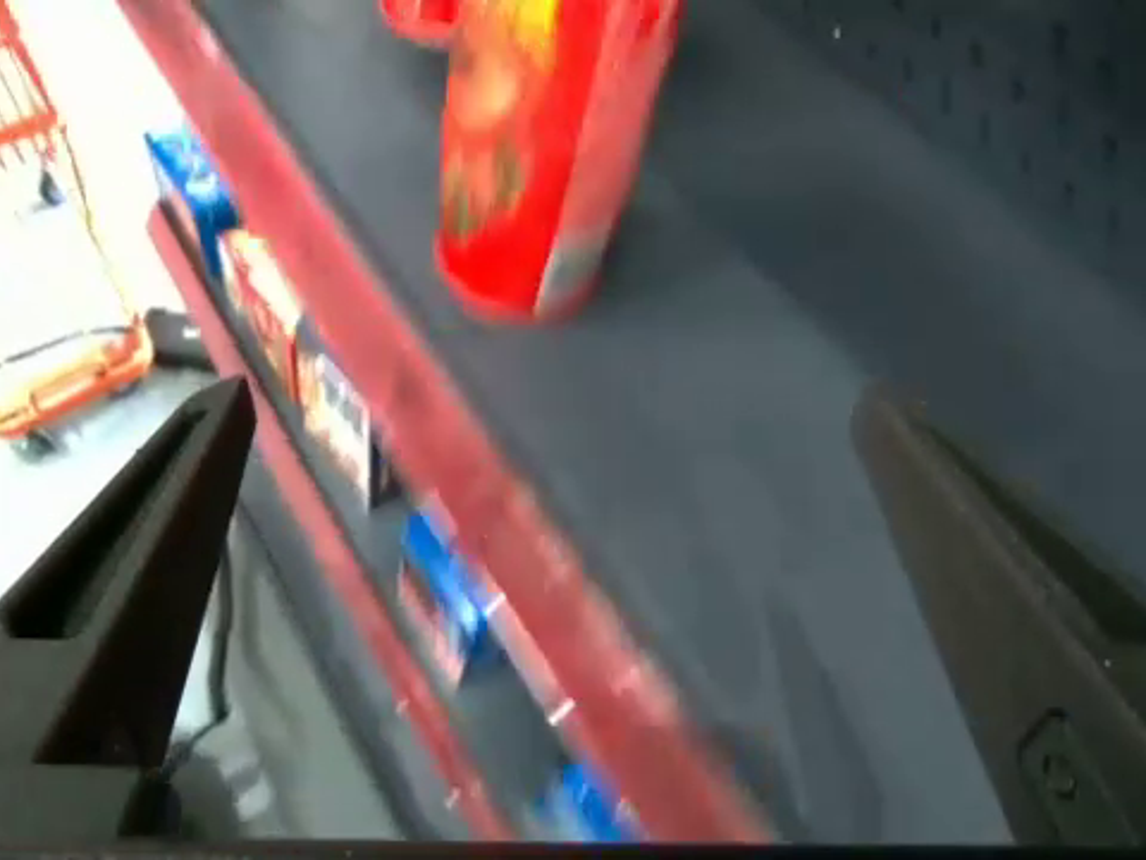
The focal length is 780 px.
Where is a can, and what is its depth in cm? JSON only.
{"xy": [557, 63], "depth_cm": 22.1}
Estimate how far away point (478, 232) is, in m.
0.275
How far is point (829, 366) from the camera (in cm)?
31.3
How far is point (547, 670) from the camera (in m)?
0.269
